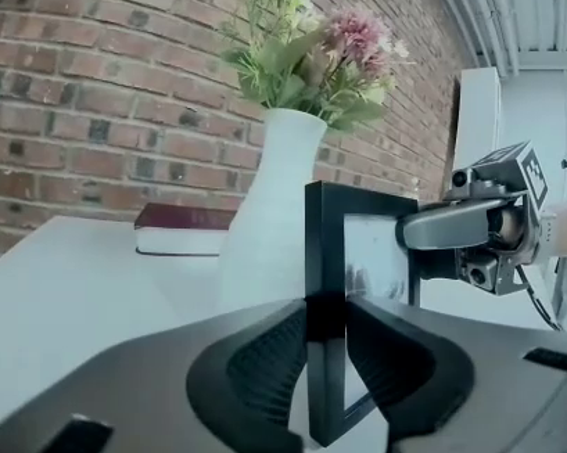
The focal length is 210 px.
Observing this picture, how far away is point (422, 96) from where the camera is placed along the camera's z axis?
79.8 centimetres

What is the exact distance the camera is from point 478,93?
2.742 feet

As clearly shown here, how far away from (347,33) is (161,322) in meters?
0.299

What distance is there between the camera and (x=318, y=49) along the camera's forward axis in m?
0.127

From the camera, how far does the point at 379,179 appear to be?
778 millimetres

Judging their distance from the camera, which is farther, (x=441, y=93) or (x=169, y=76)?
(x=441, y=93)

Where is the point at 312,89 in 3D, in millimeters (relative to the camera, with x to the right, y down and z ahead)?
(21, -114, 149)

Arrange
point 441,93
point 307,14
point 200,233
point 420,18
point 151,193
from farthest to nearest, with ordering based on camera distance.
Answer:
point 441,93, point 420,18, point 151,193, point 200,233, point 307,14

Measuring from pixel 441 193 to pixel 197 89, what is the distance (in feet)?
5.127

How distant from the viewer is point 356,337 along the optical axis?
102mm

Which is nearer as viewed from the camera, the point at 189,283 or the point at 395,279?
the point at 395,279

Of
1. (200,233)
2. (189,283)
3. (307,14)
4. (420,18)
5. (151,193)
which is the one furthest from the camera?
(420,18)

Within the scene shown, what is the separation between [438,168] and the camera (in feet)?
3.599

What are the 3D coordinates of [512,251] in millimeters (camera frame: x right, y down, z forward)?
(205, 35, 125)

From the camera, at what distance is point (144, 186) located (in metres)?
0.409

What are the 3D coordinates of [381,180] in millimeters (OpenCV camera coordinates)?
(410, -186, 793)

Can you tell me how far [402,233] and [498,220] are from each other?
99mm

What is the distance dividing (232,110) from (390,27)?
2.641 ft

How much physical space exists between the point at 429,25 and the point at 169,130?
1.461 metres

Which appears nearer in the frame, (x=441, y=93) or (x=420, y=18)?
(x=420, y=18)

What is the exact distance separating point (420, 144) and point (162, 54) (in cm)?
114.6

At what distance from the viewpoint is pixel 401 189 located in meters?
0.893

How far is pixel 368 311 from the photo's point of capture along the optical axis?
91mm
